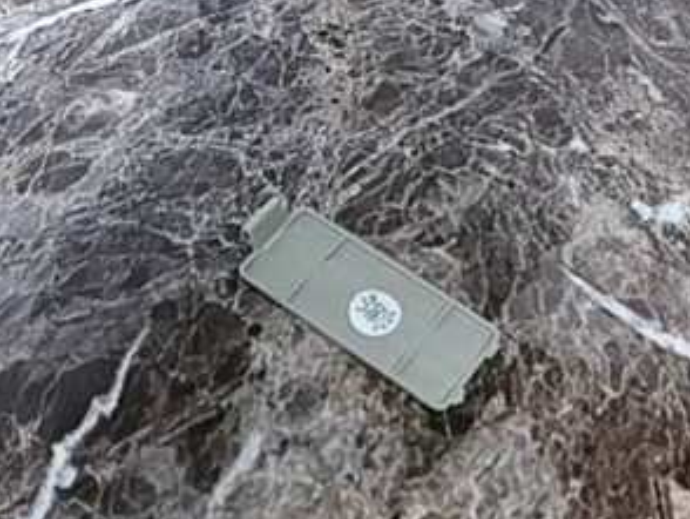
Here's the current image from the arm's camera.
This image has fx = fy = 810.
1. The spot at pixel (5,473): more than 10 cm from the lens or not? True or false?
True.
2. The spot at pixel (552,36) is how far from the spot at pixel (52,198)?
15.0 cm.
3. Which one's nearer, the spot at pixel (679,95) or the spot at pixel (371,405)?
The spot at pixel (371,405).
